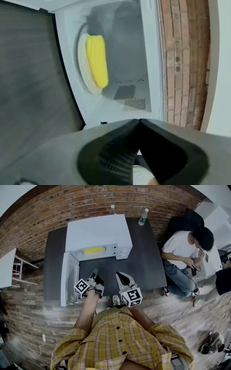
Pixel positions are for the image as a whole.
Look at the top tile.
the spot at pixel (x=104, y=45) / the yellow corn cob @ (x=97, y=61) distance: 4.9 centimeters
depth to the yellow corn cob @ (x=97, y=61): 28.3 centimeters
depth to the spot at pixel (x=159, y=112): 26.1 centimeters
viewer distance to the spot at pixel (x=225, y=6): 26.5 centimeters
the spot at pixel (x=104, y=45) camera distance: 27.7 centimeters
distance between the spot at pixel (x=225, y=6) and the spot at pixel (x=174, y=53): 43.1 centimeters
